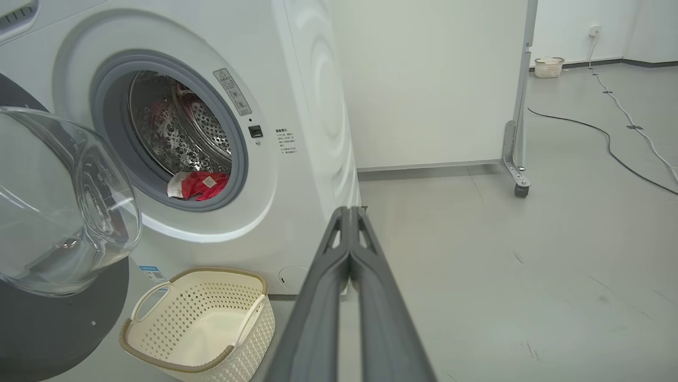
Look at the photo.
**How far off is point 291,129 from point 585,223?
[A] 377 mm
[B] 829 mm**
[B]

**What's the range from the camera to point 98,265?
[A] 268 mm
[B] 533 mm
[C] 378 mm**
[C]

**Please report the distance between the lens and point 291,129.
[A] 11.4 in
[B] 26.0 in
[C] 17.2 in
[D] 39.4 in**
[C]

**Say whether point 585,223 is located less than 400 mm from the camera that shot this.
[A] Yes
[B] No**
[B]

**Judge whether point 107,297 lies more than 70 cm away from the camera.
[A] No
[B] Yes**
[A]

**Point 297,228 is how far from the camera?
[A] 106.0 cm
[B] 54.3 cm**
[B]

